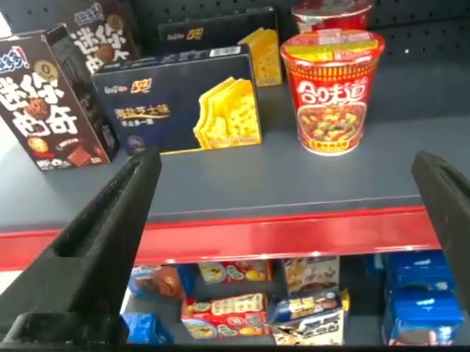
<question>Would tapping the noodle cup located at (330, 56) from the left move it closer to the middle of the image?
[A] yes
[B] no</question>
<answer>B</answer>
<question>If the camera were level and pointing due north, would the red instant-noodle cup located at (324, 12) be toward the west or east?
[A] east
[B] west</question>
<answer>A</answer>
